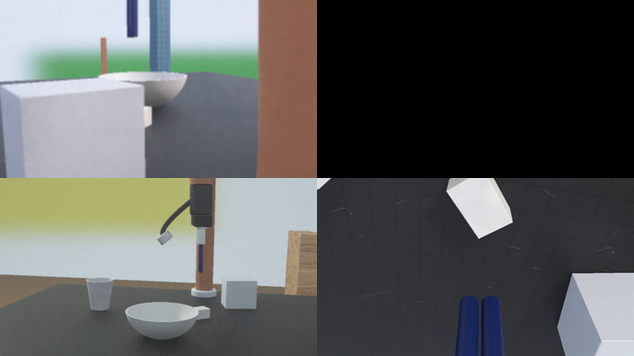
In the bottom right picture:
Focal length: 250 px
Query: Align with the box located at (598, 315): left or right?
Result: right
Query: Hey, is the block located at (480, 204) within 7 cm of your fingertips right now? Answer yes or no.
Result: no
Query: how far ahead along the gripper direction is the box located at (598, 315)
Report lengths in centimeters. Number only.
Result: 7
